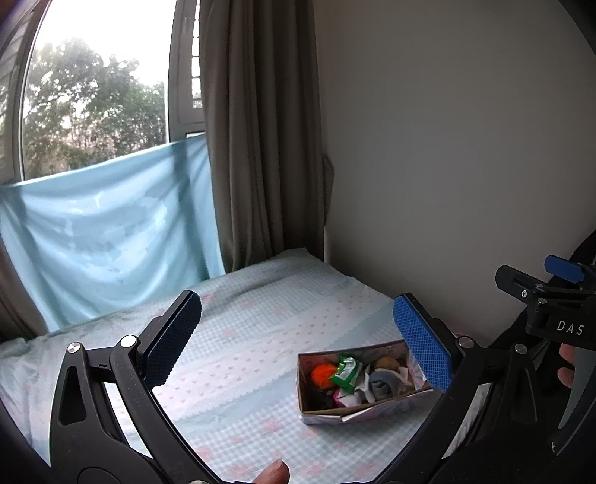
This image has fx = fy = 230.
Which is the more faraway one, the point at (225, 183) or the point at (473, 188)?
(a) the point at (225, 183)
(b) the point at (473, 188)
(a) the point at (225, 183)
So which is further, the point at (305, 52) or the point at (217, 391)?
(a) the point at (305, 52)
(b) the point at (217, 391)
(a) the point at (305, 52)
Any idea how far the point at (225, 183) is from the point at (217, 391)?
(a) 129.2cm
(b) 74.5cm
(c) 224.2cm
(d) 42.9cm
(b) 74.5cm
